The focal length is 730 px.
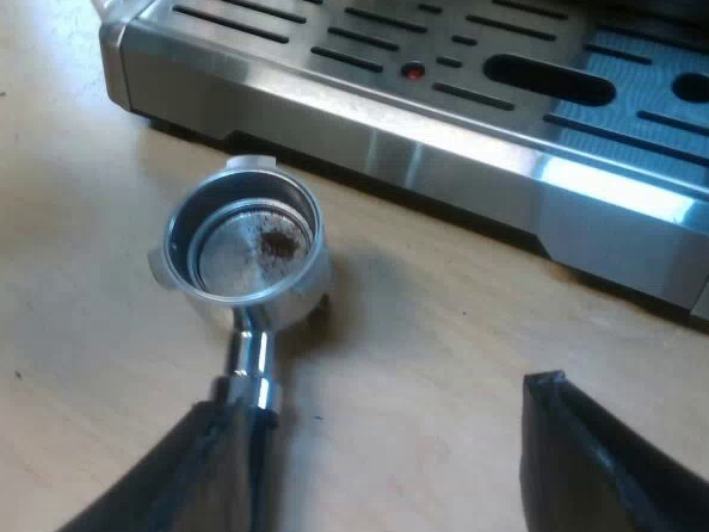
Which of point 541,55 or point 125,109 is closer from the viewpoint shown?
point 541,55

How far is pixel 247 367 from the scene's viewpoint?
0.27m

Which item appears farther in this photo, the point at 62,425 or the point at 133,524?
the point at 62,425

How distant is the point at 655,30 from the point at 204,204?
207 mm

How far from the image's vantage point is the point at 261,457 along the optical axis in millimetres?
254

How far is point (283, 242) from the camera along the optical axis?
0.28 m

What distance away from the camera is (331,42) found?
13.18 inches

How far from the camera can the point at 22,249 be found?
1.160 ft

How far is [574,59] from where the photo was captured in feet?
1.03

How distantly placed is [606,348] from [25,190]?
29.1cm

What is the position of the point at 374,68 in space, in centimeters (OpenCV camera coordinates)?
(0.9, -8.7, 32.4)

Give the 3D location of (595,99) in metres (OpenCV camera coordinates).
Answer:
(0.101, -0.070, 0.306)

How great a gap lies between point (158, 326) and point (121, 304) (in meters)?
0.02

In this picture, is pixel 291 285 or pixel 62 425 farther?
pixel 62 425

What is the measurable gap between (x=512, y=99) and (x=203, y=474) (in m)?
0.24

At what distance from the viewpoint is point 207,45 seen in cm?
34.2

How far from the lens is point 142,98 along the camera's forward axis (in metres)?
0.37
